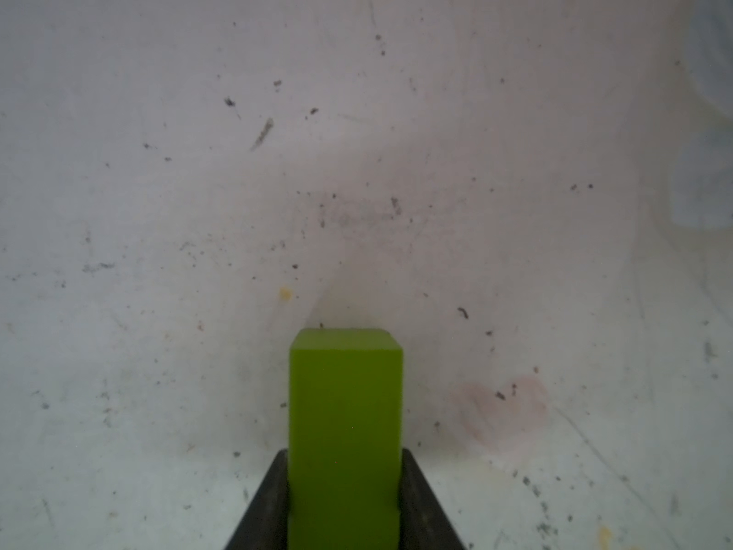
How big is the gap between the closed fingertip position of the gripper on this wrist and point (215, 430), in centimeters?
4.6

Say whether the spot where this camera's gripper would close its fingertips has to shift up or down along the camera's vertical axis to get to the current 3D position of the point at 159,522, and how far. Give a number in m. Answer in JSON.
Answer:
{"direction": "down", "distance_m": 0.026}

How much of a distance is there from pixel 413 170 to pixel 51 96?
12.0cm

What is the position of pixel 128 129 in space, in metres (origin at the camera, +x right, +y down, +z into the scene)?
(-0.078, -0.044, 0.098)

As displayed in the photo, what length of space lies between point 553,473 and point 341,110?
0.464 feet

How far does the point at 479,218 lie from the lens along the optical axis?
0.110 metres

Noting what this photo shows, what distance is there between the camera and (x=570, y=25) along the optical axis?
0.113m

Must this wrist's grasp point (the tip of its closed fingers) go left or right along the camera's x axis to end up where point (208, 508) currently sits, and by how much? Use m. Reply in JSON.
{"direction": "left", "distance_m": 0.048}

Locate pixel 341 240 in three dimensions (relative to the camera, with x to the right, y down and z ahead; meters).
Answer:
(-0.009, -0.010, 0.105)

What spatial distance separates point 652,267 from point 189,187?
0.162 meters

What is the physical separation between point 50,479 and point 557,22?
226mm

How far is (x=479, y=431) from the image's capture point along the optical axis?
4.38 inches

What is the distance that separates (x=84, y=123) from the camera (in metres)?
0.096

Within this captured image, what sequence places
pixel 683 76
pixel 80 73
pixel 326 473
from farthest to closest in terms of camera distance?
1. pixel 683 76
2. pixel 80 73
3. pixel 326 473

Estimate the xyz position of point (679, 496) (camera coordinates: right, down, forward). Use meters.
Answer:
(0.115, 0.077, 0.120)

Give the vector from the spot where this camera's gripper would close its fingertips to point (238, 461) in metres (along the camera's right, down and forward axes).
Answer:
(-0.037, 0.006, 0.010)

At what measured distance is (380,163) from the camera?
0.107m

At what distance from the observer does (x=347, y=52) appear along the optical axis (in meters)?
0.105

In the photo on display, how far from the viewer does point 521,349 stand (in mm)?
112

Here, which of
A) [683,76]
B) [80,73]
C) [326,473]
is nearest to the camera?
[326,473]

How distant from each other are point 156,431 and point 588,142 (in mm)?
175

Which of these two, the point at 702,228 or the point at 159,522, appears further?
the point at 702,228

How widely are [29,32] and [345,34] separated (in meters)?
0.101

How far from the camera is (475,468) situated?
11.1 centimetres

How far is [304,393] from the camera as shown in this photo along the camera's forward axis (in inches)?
2.96
